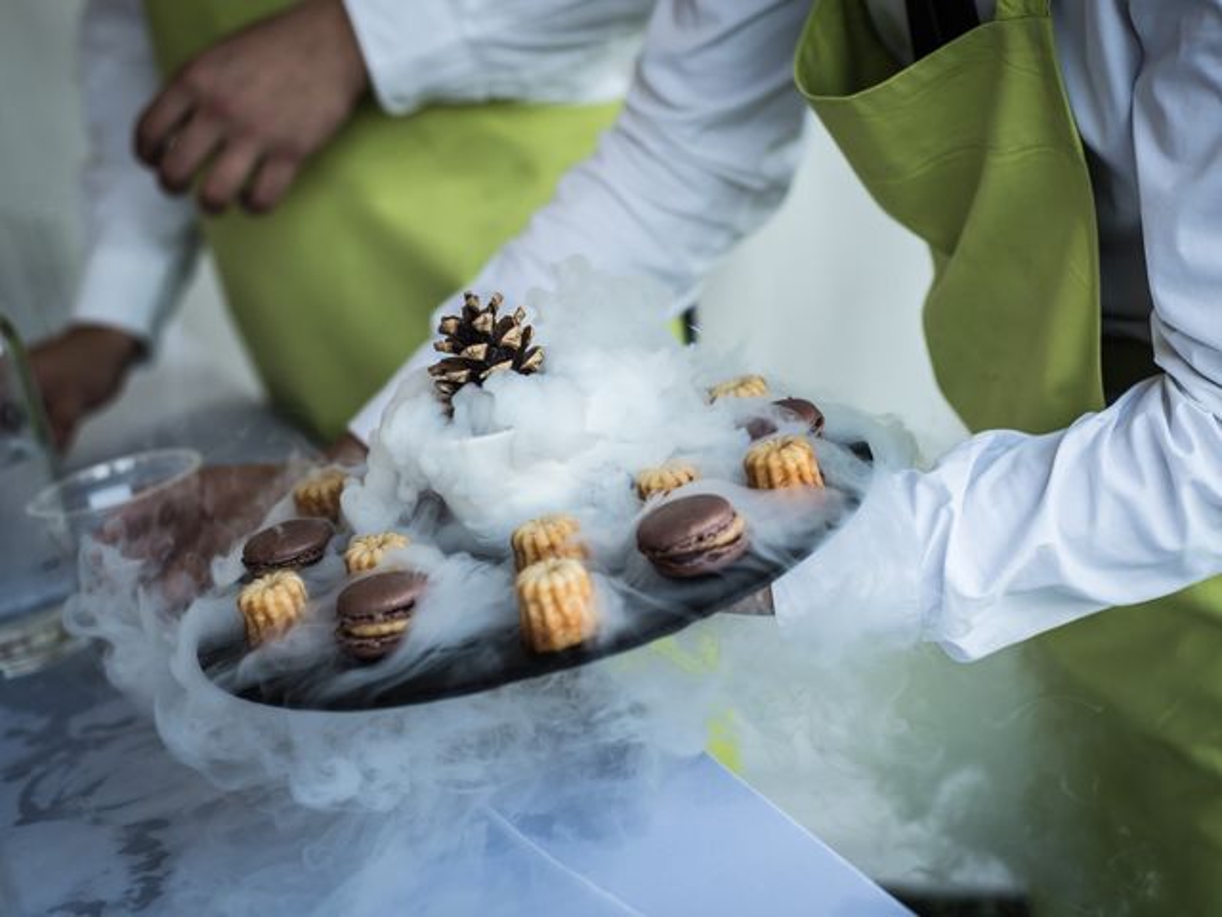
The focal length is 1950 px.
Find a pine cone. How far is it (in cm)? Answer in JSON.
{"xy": [482, 346], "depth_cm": 86.2}
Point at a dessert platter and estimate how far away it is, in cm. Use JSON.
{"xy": [524, 524], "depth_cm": 84.5}
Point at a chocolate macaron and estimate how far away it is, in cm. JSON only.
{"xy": [692, 535], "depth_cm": 78.3}
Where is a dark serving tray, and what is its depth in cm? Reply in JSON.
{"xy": [508, 644], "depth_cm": 77.6}
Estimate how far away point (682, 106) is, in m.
1.215
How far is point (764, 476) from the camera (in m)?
0.833
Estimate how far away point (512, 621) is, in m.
0.791
